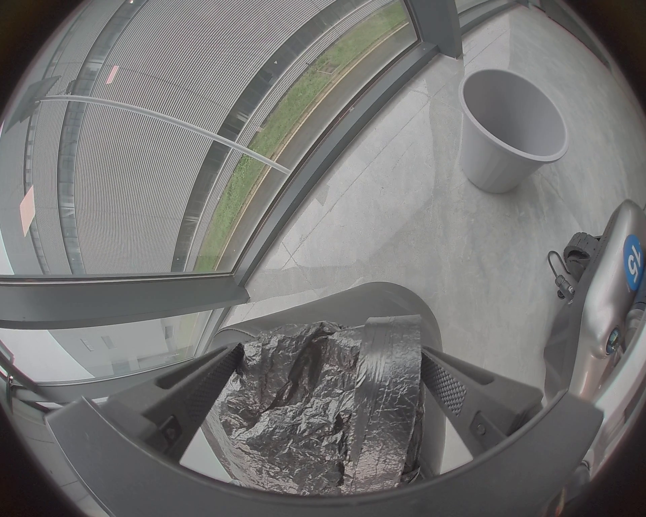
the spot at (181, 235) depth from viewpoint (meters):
0.510
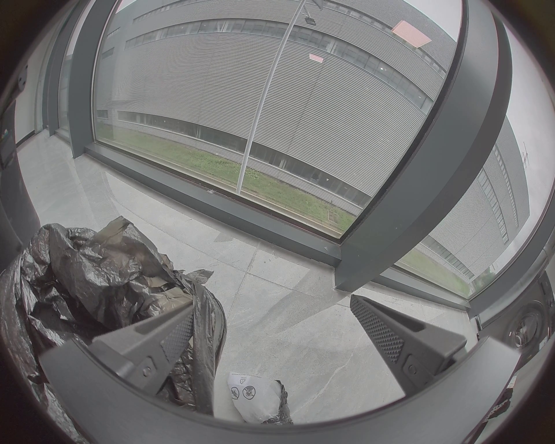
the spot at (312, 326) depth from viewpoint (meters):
0.304
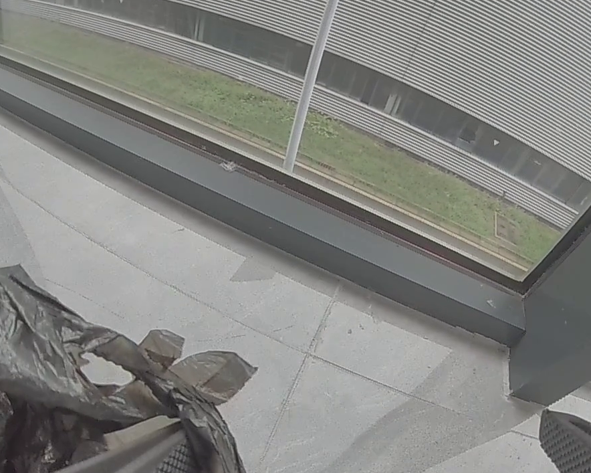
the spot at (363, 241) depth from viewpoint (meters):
0.440
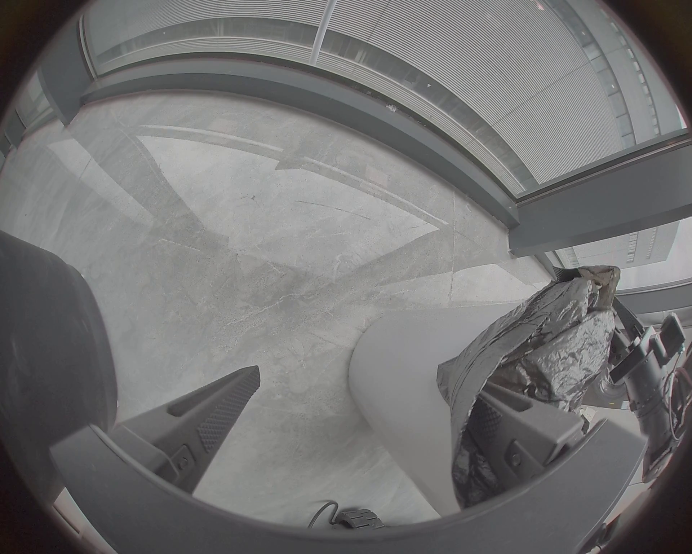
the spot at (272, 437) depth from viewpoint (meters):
0.204
